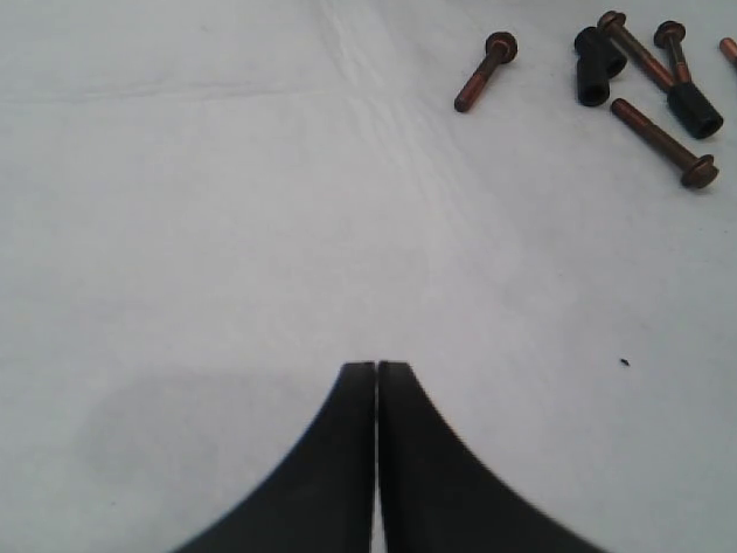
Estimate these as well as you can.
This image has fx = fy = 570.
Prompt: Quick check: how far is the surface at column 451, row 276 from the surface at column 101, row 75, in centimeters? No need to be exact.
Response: 20 centimeters

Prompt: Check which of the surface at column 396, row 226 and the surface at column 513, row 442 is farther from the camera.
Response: the surface at column 396, row 226

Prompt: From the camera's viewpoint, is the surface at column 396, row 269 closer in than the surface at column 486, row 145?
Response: yes

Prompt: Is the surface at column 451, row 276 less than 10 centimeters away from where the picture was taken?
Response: no

